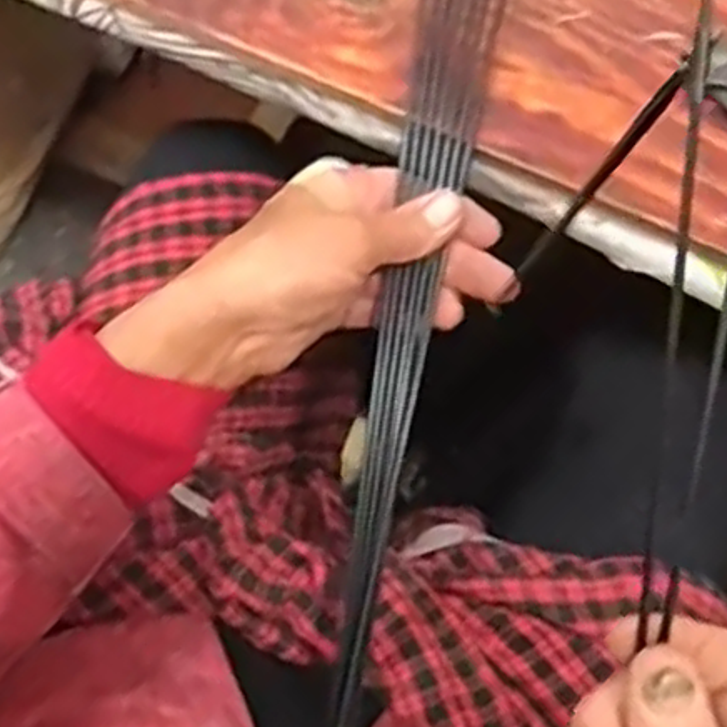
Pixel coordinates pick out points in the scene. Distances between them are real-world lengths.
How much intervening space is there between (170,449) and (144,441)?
1.3 cm

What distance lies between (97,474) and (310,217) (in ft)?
0.427

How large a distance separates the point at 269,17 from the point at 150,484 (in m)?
0.229

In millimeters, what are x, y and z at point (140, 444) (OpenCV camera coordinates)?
(-86, 31, 379)

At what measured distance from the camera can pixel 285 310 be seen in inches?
15.53

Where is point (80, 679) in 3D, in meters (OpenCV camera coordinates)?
(-0.131, 0.145, 0.458)

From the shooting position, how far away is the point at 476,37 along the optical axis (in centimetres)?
45.0

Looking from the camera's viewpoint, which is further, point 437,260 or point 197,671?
point 197,671

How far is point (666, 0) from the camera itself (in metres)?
0.454

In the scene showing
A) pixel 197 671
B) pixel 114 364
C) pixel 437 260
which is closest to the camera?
pixel 114 364

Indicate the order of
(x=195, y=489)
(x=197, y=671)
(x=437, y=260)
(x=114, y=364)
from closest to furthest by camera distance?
(x=114, y=364), (x=437, y=260), (x=197, y=671), (x=195, y=489)

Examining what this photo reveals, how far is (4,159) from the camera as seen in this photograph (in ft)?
3.746

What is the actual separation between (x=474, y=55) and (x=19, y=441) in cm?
26.3

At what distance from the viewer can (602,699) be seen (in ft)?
0.960

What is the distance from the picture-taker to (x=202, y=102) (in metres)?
1.375

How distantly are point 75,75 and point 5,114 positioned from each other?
106 mm

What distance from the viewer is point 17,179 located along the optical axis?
1.189 m

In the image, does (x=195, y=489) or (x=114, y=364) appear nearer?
(x=114, y=364)

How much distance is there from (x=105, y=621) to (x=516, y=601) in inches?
7.82

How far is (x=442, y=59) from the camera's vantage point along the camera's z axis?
0.446 m

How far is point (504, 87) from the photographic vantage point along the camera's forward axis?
1.464 feet

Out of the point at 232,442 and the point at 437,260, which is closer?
the point at 437,260

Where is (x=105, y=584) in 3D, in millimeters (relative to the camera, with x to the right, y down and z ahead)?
(-126, 107, 483)
